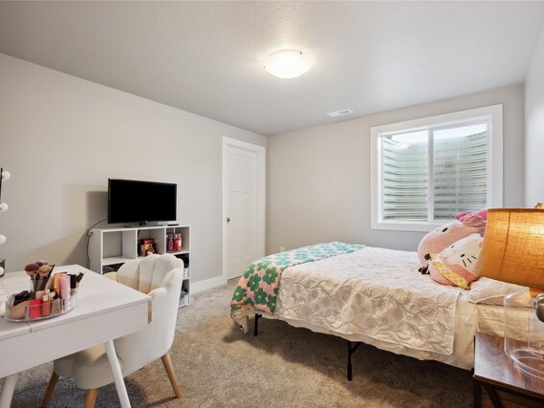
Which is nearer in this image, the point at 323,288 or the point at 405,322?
the point at 405,322

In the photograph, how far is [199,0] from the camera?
5.83ft

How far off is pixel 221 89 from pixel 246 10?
1283 mm

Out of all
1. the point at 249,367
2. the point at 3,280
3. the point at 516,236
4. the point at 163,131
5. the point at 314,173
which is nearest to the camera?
the point at 516,236

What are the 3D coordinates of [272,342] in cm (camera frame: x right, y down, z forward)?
(1, 120, 248)

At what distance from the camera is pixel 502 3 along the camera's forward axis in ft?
5.75

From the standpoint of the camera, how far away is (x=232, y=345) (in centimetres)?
243

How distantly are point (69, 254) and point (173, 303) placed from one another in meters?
1.85

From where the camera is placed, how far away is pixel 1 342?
97cm

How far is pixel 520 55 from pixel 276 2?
213 centimetres

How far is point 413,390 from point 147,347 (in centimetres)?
167

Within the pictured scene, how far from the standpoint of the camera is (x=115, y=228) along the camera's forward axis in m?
2.95

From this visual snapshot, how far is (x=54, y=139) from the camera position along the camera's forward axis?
2.69 m

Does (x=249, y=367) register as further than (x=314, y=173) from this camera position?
No

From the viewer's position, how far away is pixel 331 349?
236 centimetres

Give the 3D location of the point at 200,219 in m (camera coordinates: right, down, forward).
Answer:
(-0.99, 0.21, 3.97)

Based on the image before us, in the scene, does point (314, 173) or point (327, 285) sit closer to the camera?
point (327, 285)

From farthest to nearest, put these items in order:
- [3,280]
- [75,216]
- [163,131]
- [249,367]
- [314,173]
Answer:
[314,173] → [163,131] → [75,216] → [249,367] → [3,280]

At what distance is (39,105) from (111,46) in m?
0.96

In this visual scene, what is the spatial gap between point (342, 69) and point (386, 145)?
166 centimetres

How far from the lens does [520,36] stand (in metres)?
2.08

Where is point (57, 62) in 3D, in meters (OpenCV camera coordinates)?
(-1.88, -1.24, 2.54)

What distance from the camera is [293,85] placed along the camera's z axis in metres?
2.96
